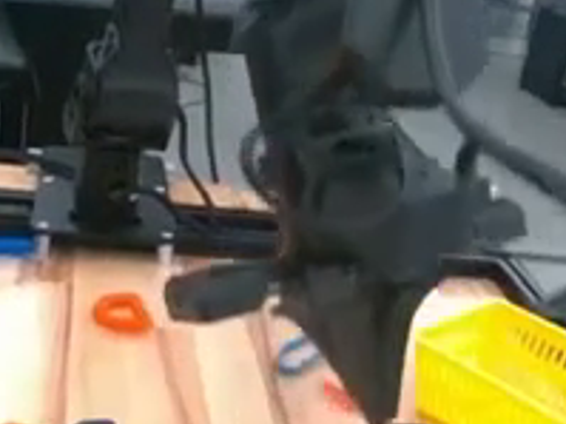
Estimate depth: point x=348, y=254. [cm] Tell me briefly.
It's 42.8 cm away.

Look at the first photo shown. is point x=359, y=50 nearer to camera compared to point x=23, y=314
Yes

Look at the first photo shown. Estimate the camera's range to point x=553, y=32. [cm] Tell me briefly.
The depth is 515.5 cm.

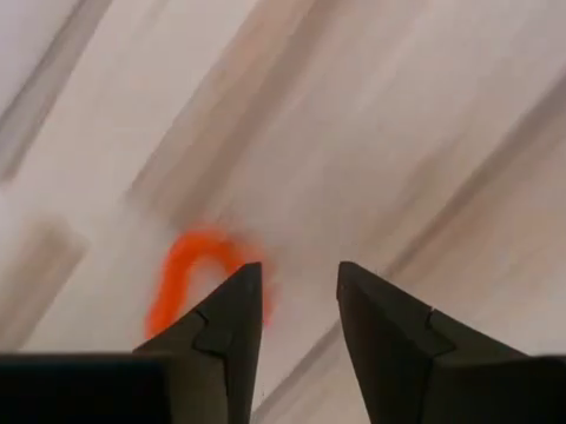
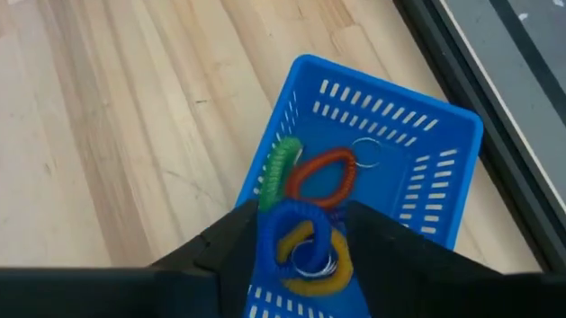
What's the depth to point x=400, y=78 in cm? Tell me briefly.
I'd estimate 23.1 cm.

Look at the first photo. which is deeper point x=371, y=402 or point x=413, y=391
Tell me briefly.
I'd go with point x=413, y=391.

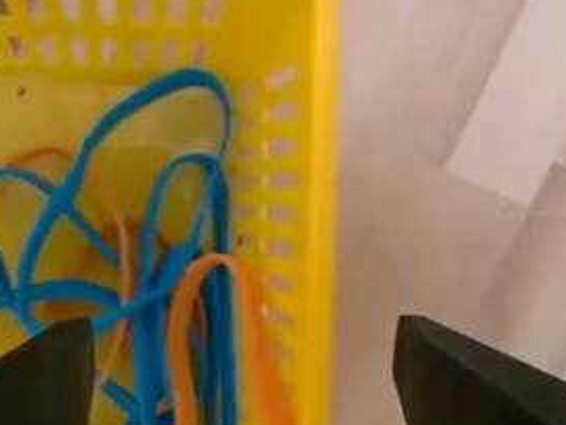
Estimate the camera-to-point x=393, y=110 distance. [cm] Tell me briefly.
The camera is 17.5 cm from point x=393, y=110.

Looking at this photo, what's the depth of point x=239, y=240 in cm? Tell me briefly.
16.2 cm from the camera.

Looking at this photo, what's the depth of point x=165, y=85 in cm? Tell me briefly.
Looks like 15.8 cm.

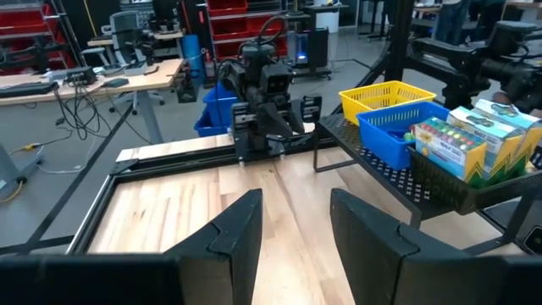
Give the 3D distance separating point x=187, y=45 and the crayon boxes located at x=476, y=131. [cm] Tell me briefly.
Around 409.7 cm, point to point.

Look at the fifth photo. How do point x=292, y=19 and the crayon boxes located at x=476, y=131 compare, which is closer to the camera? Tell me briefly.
Looks like the crayon boxes located at x=476, y=131.

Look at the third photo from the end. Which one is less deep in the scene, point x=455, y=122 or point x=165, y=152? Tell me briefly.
That's point x=455, y=122.

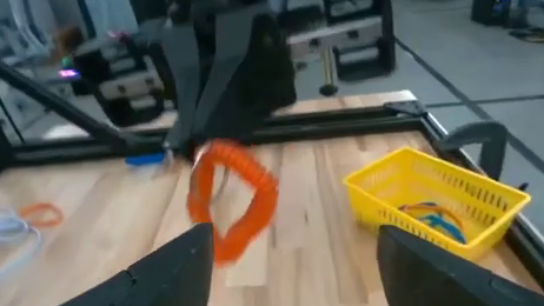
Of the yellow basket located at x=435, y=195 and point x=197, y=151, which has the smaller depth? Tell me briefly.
Point x=197, y=151, by the look of it.

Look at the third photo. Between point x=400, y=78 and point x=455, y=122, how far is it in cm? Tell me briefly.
roughly 7.8 cm

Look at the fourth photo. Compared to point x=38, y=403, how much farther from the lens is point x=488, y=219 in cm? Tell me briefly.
10.1 cm.

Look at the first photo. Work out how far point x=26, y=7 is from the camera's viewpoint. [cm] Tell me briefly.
Its depth is about 108.2 cm.

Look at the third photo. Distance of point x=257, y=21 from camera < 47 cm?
Yes

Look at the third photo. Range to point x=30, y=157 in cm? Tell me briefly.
It's 21.0 cm away.

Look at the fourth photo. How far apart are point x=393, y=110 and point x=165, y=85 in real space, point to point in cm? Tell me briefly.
~5.8 cm

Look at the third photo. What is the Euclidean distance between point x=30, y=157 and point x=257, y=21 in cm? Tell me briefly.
About 19.9 cm apart.

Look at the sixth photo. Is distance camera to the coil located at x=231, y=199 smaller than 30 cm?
No

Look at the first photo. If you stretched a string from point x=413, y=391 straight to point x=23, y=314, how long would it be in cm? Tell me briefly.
I get 28.9 cm.

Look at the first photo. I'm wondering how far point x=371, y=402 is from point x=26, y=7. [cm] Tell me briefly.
They're about 78.7 cm apart.

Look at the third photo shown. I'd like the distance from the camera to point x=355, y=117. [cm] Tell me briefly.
Depth: 20.1 cm.

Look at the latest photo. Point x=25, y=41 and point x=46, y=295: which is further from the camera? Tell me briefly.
Point x=25, y=41 is further.

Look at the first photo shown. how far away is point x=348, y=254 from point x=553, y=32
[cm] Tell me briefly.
~501.3 cm

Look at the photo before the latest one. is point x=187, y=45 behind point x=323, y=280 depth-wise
Yes

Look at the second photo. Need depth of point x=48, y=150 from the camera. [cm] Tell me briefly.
Somewhere near 14.4 cm.

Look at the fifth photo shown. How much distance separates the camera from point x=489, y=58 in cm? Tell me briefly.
68.8 cm, roughly.

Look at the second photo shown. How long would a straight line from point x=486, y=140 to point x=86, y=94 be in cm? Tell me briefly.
They're about 14.3 cm apart.

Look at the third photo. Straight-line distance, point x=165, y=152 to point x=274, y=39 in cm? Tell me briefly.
approx 12.3 cm

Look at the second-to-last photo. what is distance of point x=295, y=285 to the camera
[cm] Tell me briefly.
Estimated at 41.2 cm.

